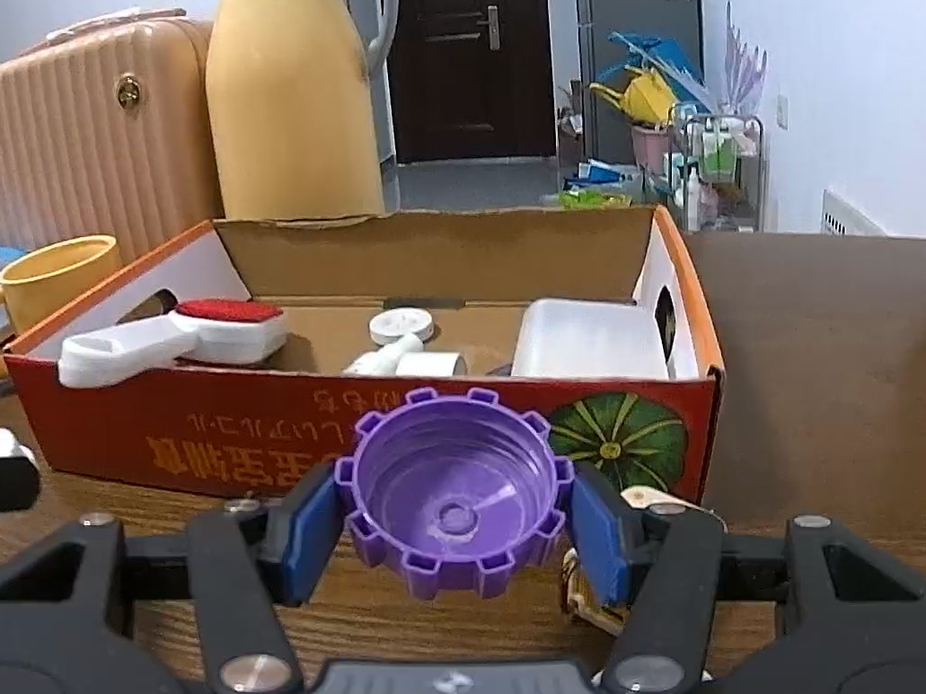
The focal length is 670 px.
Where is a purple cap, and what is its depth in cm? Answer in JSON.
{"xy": [454, 504], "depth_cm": 14.4}
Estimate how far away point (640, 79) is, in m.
2.467
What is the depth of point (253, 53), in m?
0.473
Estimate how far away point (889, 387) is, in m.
0.320
